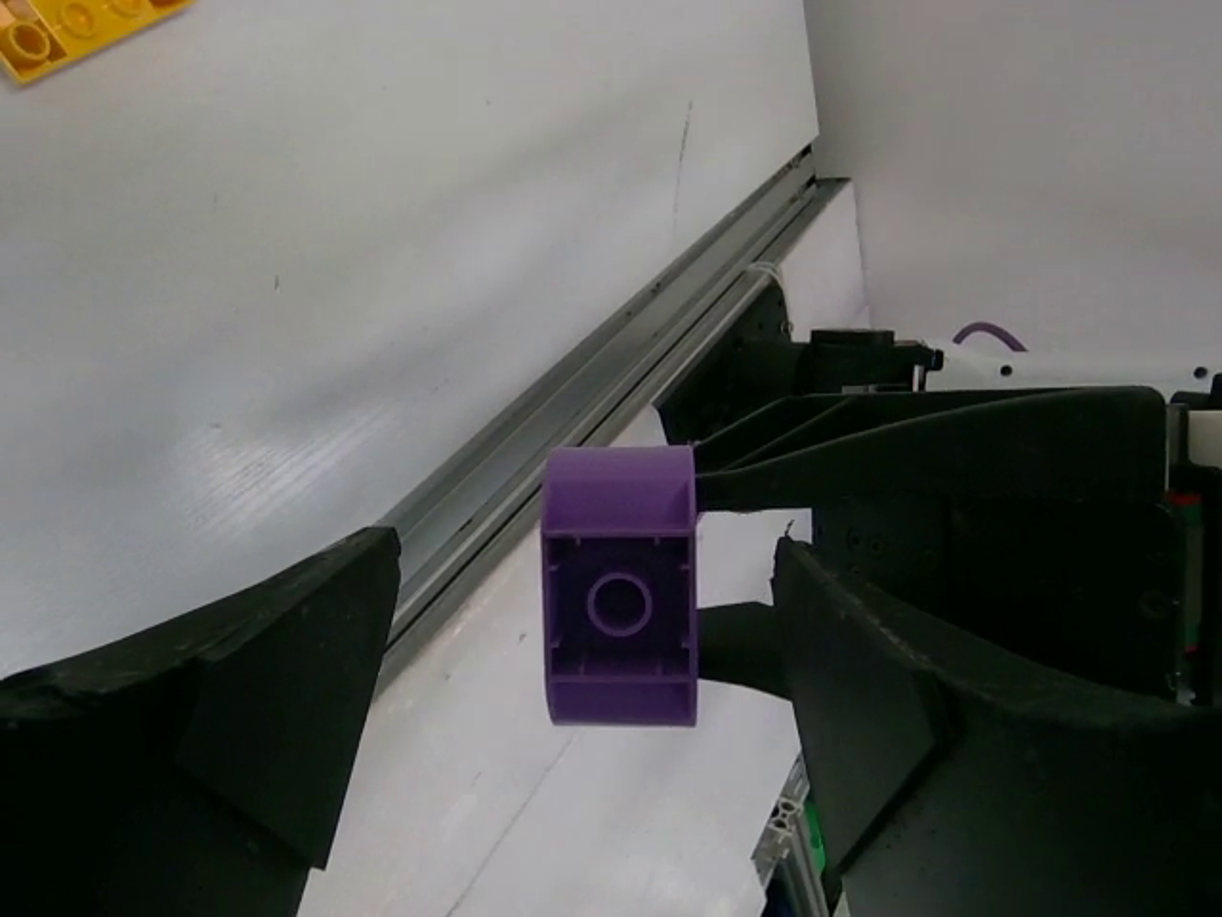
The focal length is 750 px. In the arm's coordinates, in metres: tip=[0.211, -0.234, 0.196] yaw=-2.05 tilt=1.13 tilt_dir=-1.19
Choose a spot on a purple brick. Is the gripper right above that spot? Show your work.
Purple brick: pixel (617, 505)
Going straight down, the gripper lands at: (161, 470)
Error right in the picture ≈ 0.011 m
Error up in the picture ≈ 0.007 m, ignoring height (the point only appears below the landing spot because of the viewpoint)
Picture right, in the arm's axes = (cos(yaw), sin(yaw)) = (cos(-2.05), sin(-2.05)) = (-0.461, -0.887)
Picture up, in the arm's axes = (-sin(yaw), cos(yaw)) = (0.887, -0.461)
Move = error right · picture right + error up · picture up = 0.011 · (-0.461, -0.887) + 0.007 · (0.887, -0.461) = (0.001, -0.013) m
New position = tip + move = (0.211, -0.234) + (0.001, -0.013) = (0.212, -0.247) m
Length of the move = √(0.001² + (-0.013)²) = 0.013 m
Lined up (within 0.02 m)? 0.013 < 0.02, so yes
